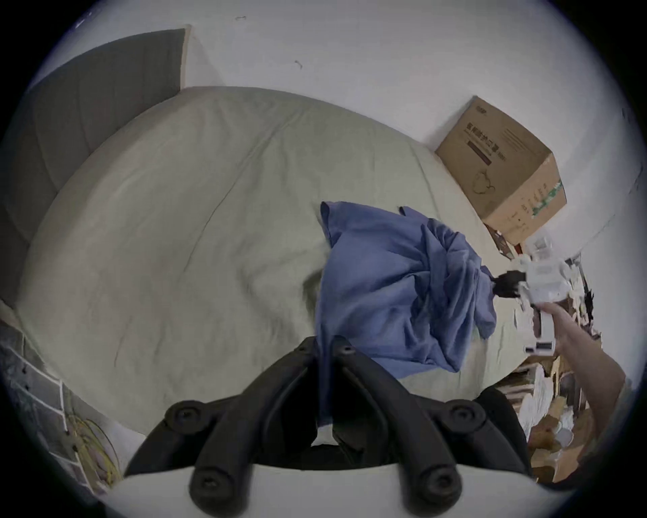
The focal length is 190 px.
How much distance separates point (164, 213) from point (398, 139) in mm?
940

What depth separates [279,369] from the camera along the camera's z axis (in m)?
0.074

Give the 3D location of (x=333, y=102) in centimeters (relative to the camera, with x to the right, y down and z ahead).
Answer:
(4.6, -78.9, 75.1)

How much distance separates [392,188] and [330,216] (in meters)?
0.243

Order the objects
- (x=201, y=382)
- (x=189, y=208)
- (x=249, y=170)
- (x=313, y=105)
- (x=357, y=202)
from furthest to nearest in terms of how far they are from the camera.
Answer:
(x=313, y=105), (x=357, y=202), (x=249, y=170), (x=189, y=208), (x=201, y=382)

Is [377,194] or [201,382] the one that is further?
[377,194]

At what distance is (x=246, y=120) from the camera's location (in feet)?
1.353

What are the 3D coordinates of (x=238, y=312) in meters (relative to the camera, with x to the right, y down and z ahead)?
(-0.094, 0.058, 0.192)

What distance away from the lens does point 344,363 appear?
78 millimetres

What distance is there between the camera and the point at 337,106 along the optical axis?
74.3 centimetres

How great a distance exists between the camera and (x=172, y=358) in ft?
0.461

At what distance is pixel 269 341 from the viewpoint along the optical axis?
18.8 cm

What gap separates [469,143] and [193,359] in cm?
129.0

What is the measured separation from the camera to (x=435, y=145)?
928 millimetres

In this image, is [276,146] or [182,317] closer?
[182,317]

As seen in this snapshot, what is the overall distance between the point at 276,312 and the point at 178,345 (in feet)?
0.390

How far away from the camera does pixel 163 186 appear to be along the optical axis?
233 millimetres

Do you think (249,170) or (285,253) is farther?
(249,170)

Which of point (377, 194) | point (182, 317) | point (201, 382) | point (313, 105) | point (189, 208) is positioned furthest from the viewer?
point (313, 105)

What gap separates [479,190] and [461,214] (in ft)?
1.046

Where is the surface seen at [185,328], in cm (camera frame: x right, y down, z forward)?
(-14.7, 7.4, 16.2)

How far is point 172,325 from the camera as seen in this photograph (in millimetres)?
157

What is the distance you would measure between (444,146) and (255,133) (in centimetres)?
109.8
